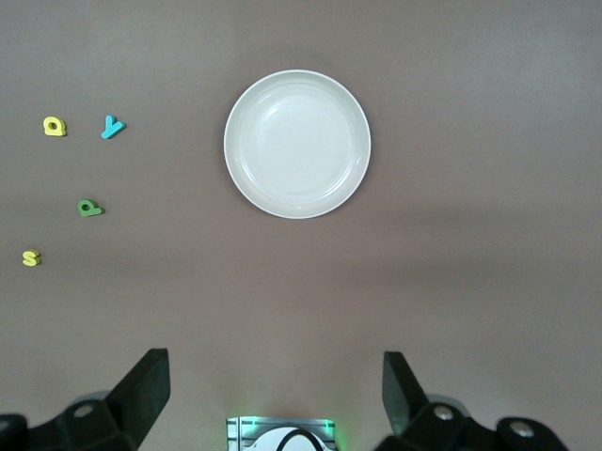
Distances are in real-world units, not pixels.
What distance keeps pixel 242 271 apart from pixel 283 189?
0.482 feet

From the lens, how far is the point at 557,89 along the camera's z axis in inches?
19.39

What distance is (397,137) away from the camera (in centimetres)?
51.1

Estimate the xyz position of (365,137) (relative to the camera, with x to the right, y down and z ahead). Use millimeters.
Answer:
(84, -121, 492)

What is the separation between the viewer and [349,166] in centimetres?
51.3

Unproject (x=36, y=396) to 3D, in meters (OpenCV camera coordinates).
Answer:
(-0.473, 0.300, 0.639)

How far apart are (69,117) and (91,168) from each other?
0.241ft

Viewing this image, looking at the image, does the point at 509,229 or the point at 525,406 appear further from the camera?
the point at 525,406

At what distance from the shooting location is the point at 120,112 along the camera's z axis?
501 mm

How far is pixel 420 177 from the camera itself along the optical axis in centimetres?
52.7

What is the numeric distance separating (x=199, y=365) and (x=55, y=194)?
35.5cm

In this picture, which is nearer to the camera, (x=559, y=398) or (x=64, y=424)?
(x=64, y=424)

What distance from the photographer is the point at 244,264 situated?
0.57 metres

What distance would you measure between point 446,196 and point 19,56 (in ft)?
2.03

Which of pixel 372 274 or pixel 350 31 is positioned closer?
pixel 350 31

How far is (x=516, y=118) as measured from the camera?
503 millimetres

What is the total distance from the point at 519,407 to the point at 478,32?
625 millimetres

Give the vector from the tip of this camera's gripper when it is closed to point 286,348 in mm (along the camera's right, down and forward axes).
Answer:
(-18, 144, 448)

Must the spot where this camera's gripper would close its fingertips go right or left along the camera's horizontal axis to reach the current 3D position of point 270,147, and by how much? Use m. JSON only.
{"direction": "left", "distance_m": 0.035}

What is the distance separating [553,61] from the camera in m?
0.48

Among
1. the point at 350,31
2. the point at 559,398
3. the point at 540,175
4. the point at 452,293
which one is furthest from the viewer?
the point at 559,398

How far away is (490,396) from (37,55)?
88.1 cm

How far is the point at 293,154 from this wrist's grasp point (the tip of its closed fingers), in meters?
0.39

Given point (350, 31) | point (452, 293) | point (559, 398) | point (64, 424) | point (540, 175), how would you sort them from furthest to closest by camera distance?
point (559, 398)
point (452, 293)
point (540, 175)
point (350, 31)
point (64, 424)

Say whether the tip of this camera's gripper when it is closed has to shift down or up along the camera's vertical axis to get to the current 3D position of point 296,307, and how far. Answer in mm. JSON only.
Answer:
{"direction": "down", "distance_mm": 71}

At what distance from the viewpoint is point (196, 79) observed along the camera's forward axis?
488 mm

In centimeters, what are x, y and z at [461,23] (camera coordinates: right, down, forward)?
(20.6, -26.5, 47.0)
